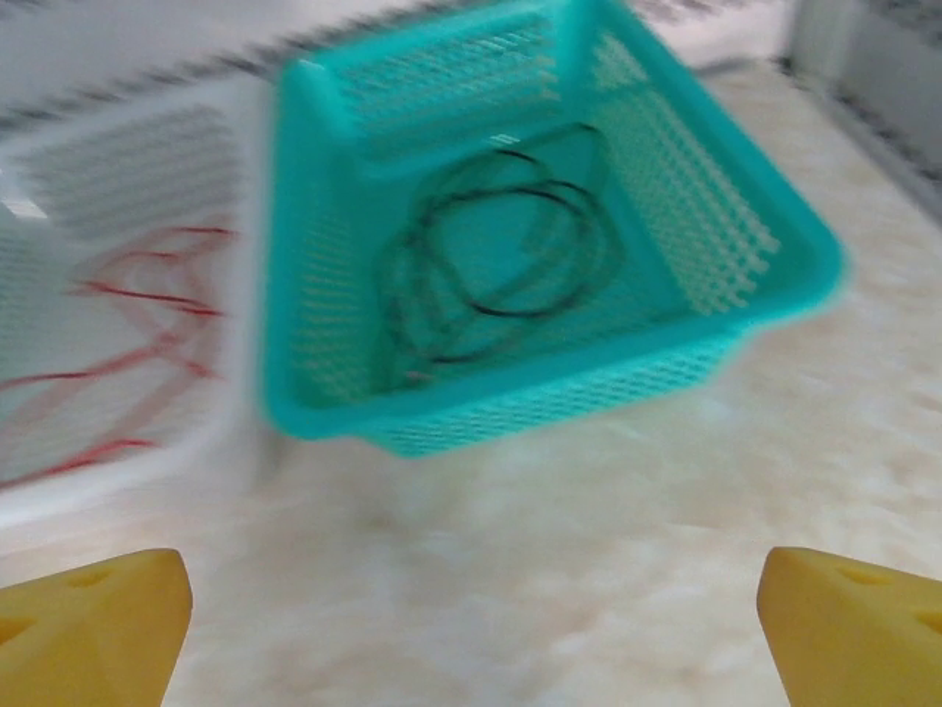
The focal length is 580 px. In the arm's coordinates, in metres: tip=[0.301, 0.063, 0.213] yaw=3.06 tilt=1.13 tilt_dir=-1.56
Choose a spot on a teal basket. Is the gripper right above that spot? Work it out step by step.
Teal basket: at (724, 254)
Where the gripper would land: below the picture
Gap right in the picture ≈ 0.113 m
Gap up in the picture ≈ 0.209 m
Picture right, in the arm's axes = (cos(yaw), sin(yaw)) = (cos(3.06), sin(3.06)) = (-0.997, 0.082)
Picture up, in the arm's axes = (-sin(yaw), cos(yaw)) = (-0.082, -0.997)
Move = gap right × picture right + gap up × picture up = 0.113 × (-0.997, 0.082) + 0.209 × (-0.082, -0.997) = (-0.130, -0.199) m
New position = tip + move = (0.301, 0.063) + (-0.130, -0.199) = (0.171, -0.136) m
Distance to move = √((-0.130)² + (-0.199)²) = 0.238 m
Lined up (within 0.02 m)? 0.238 ≥ 0.02, so no
